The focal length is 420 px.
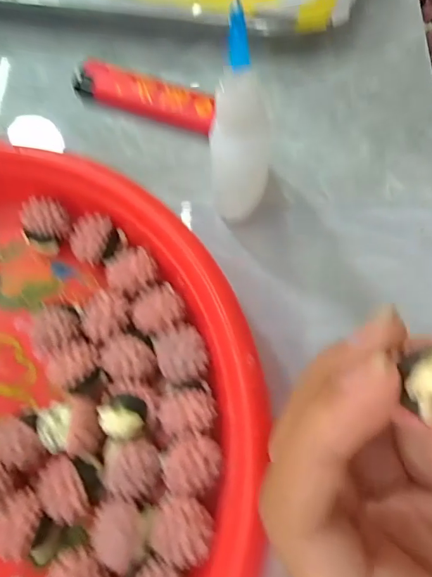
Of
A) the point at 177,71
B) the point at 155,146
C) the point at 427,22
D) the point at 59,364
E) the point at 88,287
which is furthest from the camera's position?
the point at 427,22

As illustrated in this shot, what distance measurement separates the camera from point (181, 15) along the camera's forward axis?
0.202 meters

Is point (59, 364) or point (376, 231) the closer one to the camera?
point (59, 364)

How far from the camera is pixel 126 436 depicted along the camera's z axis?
14.2 cm

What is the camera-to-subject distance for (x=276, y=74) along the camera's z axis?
208 mm

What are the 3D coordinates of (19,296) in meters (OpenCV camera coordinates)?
(-0.084, 0.003, 0.182)

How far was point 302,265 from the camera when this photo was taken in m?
0.180

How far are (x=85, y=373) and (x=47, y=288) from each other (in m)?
0.047

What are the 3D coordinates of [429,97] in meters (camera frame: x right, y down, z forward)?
(0.103, -0.092, 0.203)

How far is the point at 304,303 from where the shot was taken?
0.565 feet

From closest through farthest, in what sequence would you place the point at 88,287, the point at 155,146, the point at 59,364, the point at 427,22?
the point at 59,364, the point at 88,287, the point at 155,146, the point at 427,22

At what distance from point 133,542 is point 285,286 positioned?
0.107 m

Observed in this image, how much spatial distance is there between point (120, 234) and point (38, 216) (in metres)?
0.034

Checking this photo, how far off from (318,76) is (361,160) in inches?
2.07

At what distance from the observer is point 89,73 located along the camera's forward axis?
0.205 metres

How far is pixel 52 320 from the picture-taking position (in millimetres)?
157

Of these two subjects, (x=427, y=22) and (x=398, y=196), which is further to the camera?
(x=427, y=22)

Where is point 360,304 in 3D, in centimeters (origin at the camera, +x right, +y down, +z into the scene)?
(5.8, 0.7, 17.0)

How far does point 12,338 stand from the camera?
0.575 feet

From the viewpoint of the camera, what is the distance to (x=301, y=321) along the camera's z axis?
0.168 m

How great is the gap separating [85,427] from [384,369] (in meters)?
0.104

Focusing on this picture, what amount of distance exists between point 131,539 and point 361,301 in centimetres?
11.9

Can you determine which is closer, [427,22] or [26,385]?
[26,385]
